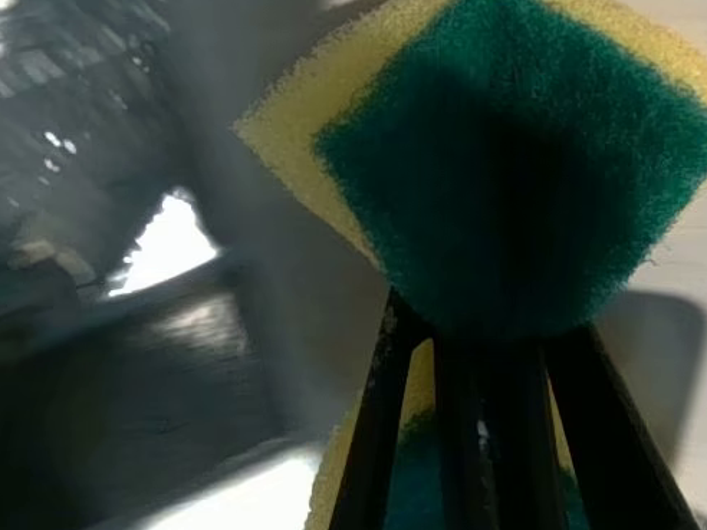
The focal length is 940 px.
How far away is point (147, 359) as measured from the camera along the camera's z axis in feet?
1.45

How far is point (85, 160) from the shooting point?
0.45 m

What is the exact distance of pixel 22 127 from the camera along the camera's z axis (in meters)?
0.44

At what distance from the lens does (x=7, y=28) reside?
0.43m

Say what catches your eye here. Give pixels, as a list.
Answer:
- yellow-green sponge (499, 151)

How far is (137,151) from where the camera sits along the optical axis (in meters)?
0.45

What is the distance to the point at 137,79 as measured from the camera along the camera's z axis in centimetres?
44.9

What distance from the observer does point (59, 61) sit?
1.440 ft
